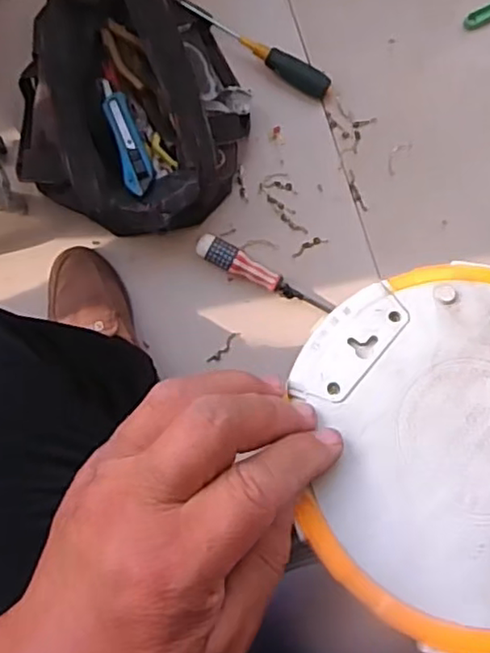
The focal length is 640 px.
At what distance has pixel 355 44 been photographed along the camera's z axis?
79.1cm

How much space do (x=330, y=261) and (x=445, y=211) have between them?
0.157m

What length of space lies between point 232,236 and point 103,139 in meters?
0.192

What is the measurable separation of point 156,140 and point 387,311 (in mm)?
558

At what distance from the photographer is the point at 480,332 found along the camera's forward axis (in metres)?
0.279

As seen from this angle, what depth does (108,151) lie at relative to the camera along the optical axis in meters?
0.739

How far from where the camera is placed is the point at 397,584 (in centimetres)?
25.0

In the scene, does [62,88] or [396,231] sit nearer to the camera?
[62,88]

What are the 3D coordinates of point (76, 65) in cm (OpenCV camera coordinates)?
(-19.5, -30.3, 72.9)

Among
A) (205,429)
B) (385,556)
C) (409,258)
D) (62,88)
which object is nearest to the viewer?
(205,429)

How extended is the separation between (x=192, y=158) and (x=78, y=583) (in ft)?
1.847

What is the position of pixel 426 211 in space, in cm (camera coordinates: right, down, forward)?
(22.9, -14.5, 78.7)

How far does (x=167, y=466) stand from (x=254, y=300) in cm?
58.2

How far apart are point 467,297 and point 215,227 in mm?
542

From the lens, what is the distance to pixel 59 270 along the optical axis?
0.793 m

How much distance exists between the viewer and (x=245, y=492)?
22.9cm

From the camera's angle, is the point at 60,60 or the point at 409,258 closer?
the point at 60,60

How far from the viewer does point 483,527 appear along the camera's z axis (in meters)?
0.251

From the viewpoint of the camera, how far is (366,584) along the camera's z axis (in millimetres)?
252

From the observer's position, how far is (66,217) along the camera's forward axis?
0.823m

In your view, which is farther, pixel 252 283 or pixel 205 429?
pixel 252 283

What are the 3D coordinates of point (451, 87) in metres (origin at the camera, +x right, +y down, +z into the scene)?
(0.264, -0.305, 0.786)

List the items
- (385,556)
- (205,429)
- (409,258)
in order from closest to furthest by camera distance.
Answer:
(205,429) < (385,556) < (409,258)
